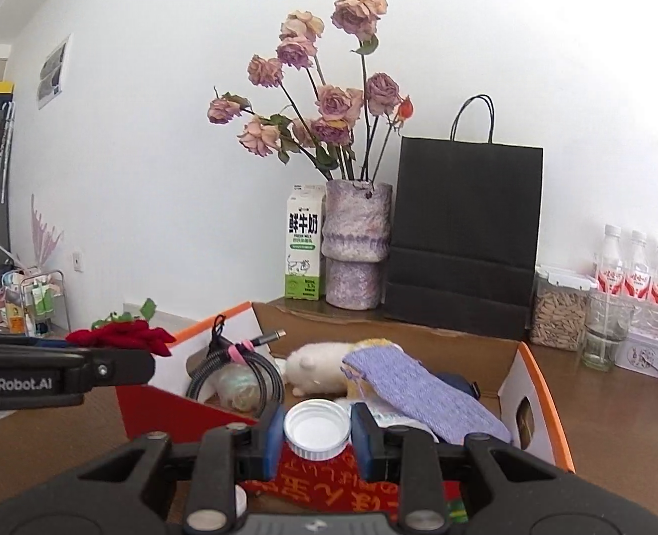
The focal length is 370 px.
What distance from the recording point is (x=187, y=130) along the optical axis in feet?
3.229

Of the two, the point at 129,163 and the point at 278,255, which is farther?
the point at 129,163

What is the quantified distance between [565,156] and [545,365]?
0.397 meters

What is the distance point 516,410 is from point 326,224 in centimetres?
49.3

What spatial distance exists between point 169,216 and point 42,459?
0.928 metres

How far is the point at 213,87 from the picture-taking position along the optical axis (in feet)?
3.036

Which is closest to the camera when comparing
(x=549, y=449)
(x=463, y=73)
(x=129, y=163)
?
(x=549, y=449)

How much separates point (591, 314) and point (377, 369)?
42.9 cm

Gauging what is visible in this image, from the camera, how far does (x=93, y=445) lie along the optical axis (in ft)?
0.820

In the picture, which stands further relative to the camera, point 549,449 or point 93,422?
point 93,422

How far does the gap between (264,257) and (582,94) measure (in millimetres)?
819

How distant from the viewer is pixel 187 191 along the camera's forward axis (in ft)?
3.301

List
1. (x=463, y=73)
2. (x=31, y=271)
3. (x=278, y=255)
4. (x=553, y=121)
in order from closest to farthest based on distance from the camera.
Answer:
1. (x=553, y=121)
2. (x=463, y=73)
3. (x=278, y=255)
4. (x=31, y=271)

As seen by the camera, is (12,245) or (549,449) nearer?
(549,449)

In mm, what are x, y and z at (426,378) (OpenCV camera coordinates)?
(85, 94, 302)

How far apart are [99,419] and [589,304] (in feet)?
2.247

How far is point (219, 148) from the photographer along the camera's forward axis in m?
0.939

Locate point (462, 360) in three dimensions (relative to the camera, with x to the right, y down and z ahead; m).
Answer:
(0.147, 0.098, 0.379)

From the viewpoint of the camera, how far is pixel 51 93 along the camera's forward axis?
1.380m

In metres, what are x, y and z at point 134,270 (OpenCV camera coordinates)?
(-0.671, -0.009, 1.168)

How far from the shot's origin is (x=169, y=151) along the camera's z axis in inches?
40.36

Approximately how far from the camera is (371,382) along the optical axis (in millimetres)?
271

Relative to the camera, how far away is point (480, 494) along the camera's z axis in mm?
63
